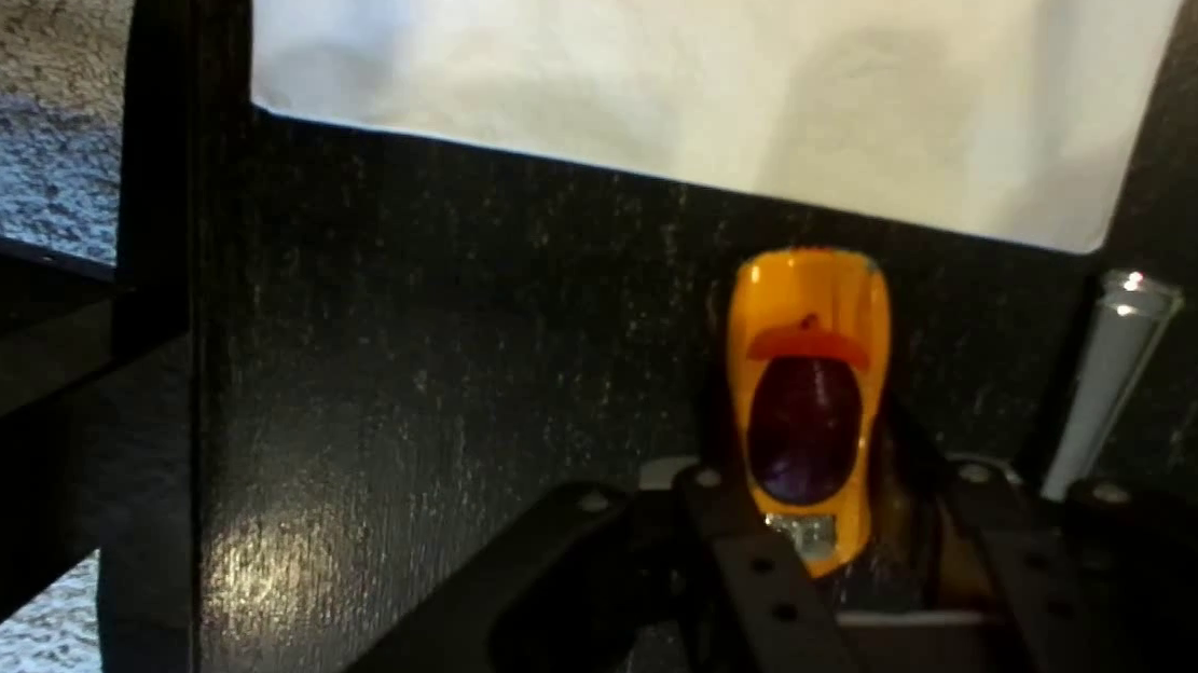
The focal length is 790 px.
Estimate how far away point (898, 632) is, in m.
0.095
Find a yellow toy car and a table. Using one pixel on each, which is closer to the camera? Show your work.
Yellow toy car: at (810, 411), depth ≈ 14.3 cm
Table: at (446, 387), depth ≈ 16.9 cm
Comparison: 14.3 < 16.9
Closer to the camera: yellow toy car
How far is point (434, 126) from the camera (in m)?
0.151
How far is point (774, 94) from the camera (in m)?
0.148
